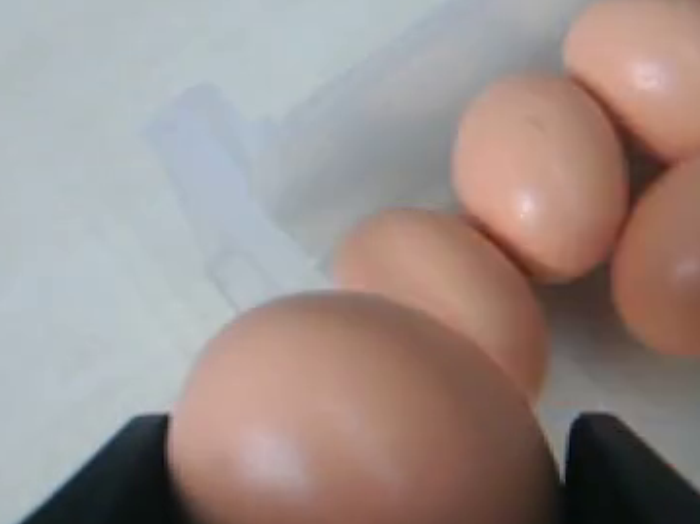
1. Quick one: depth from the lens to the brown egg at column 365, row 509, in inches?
Looking through the camera, the brown egg at column 365, row 509 is about 3.9 inches away.
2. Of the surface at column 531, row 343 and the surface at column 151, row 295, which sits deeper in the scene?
In this photo, of the surface at column 531, row 343 and the surface at column 151, row 295, the more distant one is the surface at column 151, row 295.
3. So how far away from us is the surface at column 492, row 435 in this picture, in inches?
The z-distance from the camera to the surface at column 492, row 435 is 4.1 inches.
